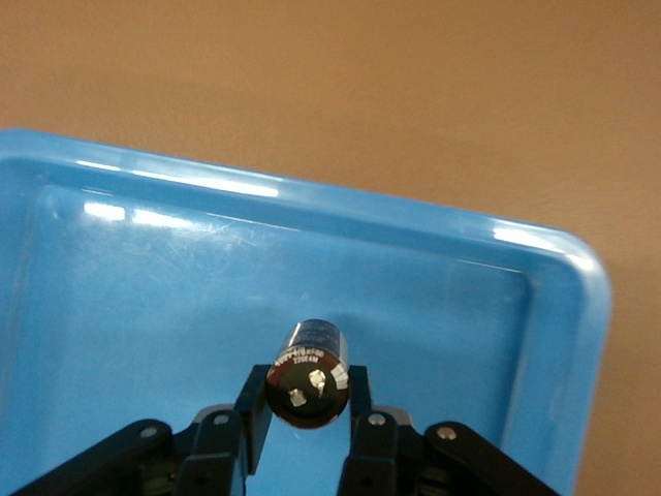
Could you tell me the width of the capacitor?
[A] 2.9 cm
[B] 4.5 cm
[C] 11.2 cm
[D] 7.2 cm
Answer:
A
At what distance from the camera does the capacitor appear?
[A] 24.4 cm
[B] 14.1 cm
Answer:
B
